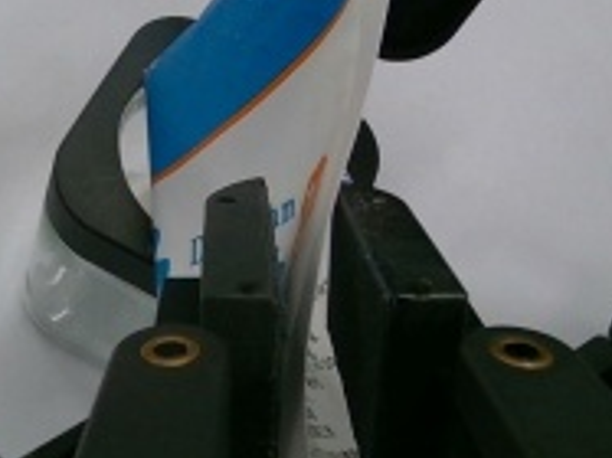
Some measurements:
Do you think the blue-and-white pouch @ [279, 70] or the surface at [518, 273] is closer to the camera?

The blue-and-white pouch @ [279, 70].

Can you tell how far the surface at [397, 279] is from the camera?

Roughly 8.2 centimeters.

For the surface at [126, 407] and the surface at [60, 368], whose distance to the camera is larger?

The surface at [60, 368].

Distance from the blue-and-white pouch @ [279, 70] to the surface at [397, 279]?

Roughly 4.9 centimeters.

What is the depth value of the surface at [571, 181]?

Roughly 35.9 centimeters.

